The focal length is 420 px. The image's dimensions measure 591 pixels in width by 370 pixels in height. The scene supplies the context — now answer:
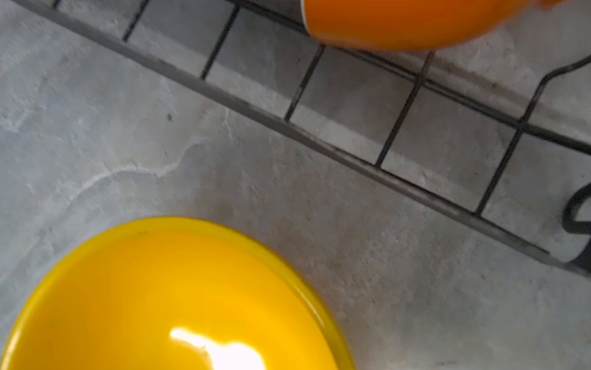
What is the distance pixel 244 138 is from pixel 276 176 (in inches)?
0.81

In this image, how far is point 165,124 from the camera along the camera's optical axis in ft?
0.634

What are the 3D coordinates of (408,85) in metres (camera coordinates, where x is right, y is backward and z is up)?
(0.045, -0.163, 0.037)

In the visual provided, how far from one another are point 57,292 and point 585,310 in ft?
0.576

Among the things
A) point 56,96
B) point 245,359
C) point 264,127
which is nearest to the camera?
point 245,359

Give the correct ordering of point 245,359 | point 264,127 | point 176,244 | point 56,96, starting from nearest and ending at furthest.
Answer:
1. point 176,244
2. point 245,359
3. point 264,127
4. point 56,96

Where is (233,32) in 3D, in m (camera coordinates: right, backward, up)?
(-0.026, -0.186, 0.061)

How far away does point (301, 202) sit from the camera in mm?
173

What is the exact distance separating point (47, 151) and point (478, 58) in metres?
0.195

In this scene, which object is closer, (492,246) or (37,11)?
(492,246)

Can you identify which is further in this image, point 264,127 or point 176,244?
point 264,127

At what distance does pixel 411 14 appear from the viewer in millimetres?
100

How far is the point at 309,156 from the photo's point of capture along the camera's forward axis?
0.173 meters

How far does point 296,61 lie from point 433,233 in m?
0.086

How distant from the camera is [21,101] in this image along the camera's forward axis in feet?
0.709

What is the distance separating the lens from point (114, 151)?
0.655 ft

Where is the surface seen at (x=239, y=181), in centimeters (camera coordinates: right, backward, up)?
(-2.3, -18.1, 0.1)

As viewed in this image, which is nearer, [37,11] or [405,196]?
[405,196]

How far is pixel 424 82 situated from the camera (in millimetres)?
161

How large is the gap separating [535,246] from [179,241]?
124mm

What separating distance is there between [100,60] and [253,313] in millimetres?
133

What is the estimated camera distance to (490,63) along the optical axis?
154mm

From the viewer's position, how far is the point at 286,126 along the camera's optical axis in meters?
0.177
